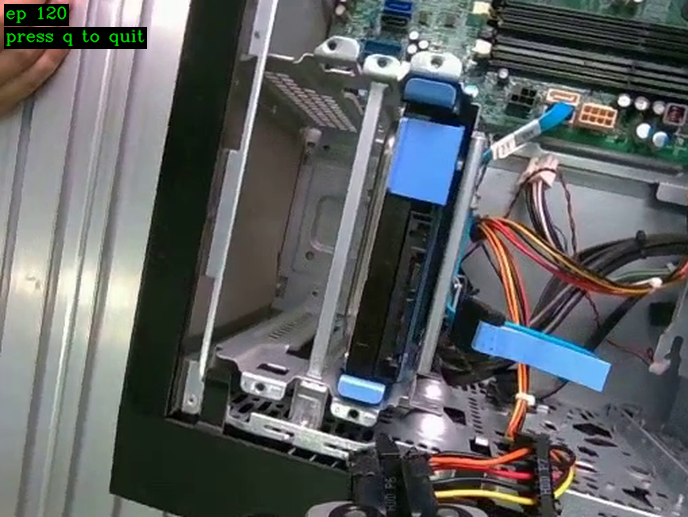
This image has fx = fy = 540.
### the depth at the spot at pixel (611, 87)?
About 11.6 inches.

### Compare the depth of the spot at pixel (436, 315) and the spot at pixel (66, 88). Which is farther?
The spot at pixel (66, 88).

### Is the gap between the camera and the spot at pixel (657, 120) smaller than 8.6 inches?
No.

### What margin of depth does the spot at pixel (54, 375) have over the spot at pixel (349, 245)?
About 7.7 inches.

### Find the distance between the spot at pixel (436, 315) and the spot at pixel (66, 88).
About 12.7 inches.

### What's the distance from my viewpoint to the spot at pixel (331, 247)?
About 13.6 inches.

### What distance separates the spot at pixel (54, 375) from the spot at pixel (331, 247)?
About 9.0 inches.

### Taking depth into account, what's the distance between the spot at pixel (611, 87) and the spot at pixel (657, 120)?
About 1.2 inches.

